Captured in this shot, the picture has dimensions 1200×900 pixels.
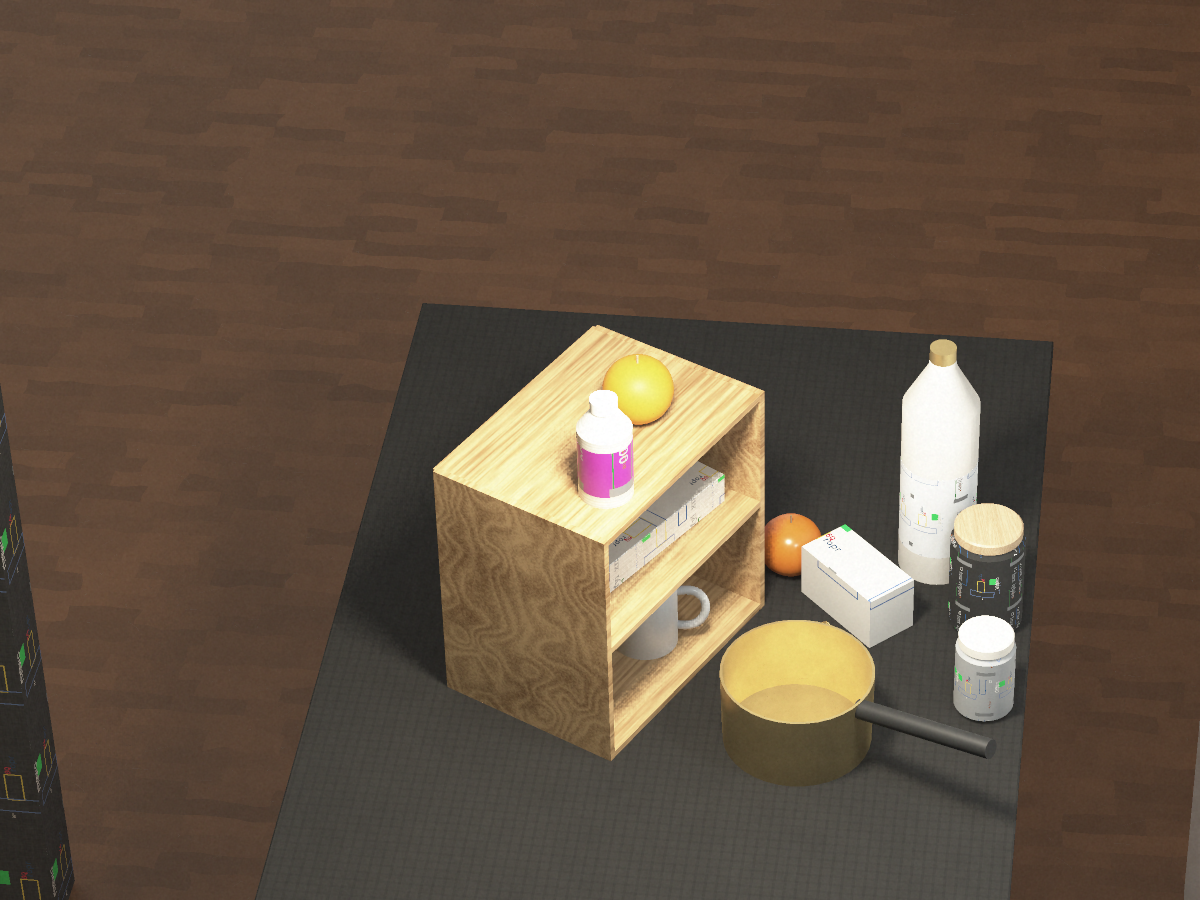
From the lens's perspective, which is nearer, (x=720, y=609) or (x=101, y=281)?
(x=720, y=609)

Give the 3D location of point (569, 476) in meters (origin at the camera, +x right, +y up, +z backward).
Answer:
(-0.033, -0.028, -4.344)

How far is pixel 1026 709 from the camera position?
5889mm

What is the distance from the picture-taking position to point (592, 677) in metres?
4.388

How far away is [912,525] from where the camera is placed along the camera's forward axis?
462.8 centimetres

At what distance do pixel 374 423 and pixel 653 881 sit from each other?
7.361 ft

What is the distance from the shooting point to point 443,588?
4.458 meters

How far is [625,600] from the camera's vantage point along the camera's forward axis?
4.416 meters

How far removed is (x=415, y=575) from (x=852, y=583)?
0.518 metres

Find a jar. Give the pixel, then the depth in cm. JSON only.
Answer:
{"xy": [986, 565], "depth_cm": 451.4}

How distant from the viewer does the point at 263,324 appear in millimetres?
6663

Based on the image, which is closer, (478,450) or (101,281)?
(478,450)

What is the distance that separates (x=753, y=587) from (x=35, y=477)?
6.694 ft

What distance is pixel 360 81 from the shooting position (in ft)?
23.679

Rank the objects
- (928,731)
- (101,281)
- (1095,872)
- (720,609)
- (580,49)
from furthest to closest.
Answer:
(580,49) → (101,281) → (1095,872) → (720,609) → (928,731)

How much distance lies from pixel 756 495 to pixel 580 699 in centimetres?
31.9

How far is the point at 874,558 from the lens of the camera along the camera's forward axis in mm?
4599

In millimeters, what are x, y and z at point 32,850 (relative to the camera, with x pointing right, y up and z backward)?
(-771, -544, -5495)
